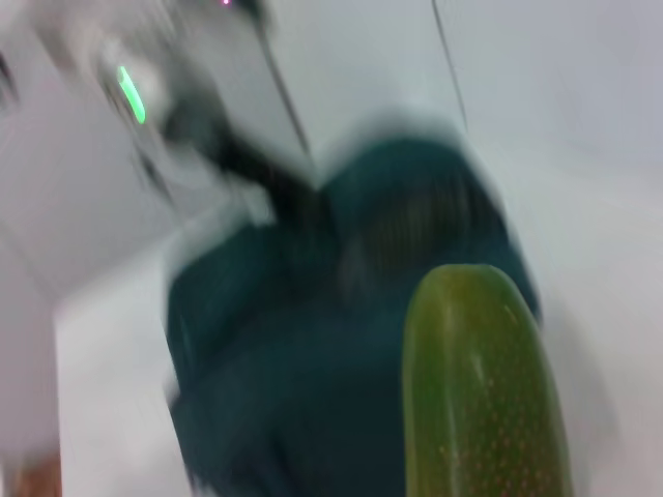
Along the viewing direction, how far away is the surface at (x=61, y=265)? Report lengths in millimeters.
1298mm
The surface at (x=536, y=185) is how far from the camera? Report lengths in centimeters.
66.0cm
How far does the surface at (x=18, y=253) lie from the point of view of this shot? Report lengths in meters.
1.302m
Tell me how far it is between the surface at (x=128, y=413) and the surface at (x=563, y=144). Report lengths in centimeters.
53.8cm
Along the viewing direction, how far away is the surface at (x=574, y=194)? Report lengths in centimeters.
62.1cm
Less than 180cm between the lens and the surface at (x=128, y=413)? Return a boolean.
true
